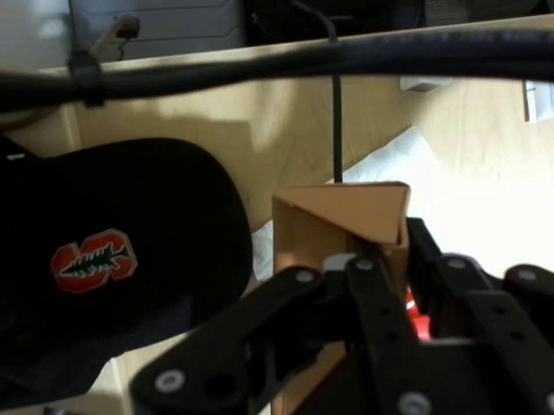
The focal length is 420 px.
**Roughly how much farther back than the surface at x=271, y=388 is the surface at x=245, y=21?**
Estimated 0.760m.

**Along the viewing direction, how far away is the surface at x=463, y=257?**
I'd estimate 0.128m.

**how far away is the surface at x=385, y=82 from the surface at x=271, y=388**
They're about 0.282m apart.

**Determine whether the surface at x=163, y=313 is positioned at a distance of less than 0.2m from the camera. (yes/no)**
No

